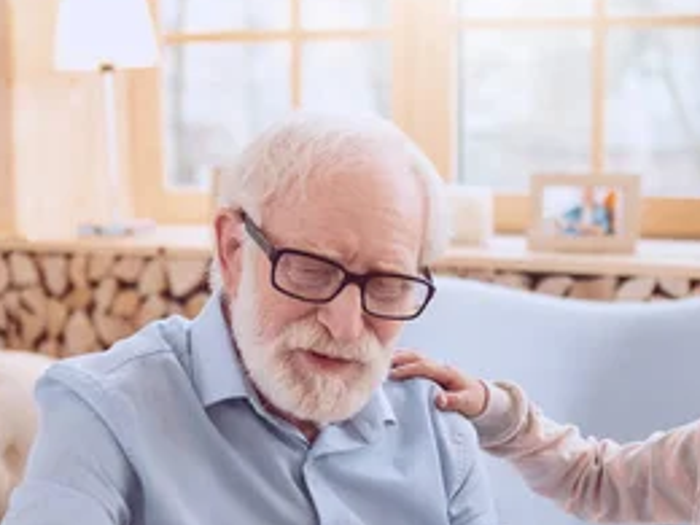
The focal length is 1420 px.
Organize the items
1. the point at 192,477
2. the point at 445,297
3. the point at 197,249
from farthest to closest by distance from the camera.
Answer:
the point at 197,249, the point at 445,297, the point at 192,477

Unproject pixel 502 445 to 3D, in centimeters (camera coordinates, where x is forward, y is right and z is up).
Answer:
(181, 19, -23)

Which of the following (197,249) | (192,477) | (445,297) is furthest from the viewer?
(197,249)

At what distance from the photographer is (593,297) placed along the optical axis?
113 inches

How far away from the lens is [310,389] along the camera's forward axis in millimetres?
1558

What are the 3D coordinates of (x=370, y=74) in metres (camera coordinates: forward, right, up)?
(3.60, 0.05, 0.47)

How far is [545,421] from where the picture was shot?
72.7 inches

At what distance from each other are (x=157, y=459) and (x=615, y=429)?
93 cm

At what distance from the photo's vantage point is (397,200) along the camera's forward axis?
157 cm

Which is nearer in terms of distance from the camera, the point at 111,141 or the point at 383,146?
the point at 383,146

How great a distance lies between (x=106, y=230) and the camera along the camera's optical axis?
3384 millimetres

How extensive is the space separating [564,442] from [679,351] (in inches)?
17.4

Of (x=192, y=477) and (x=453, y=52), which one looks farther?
(x=453, y=52)

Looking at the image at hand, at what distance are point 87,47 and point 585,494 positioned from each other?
1930 mm

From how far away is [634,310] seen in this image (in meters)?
2.26

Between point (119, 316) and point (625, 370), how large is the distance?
1.49 meters

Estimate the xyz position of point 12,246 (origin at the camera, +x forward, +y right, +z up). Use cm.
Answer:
(343, -81, 4)

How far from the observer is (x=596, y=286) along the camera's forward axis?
2888 millimetres

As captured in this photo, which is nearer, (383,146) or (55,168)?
(383,146)

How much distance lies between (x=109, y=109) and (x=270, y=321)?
1952 millimetres

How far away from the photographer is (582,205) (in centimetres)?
302

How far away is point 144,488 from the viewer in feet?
4.86

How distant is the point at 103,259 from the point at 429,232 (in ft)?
6.07
